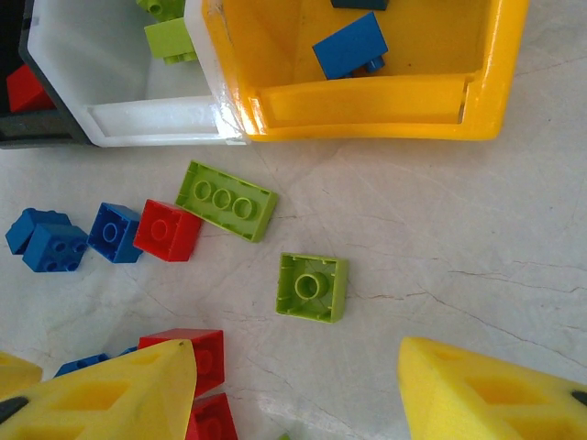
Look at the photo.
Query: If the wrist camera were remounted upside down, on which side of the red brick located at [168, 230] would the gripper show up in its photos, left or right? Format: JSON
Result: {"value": "left"}
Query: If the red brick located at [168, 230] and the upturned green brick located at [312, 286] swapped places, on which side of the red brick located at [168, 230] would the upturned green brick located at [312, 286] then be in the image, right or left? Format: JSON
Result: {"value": "left"}
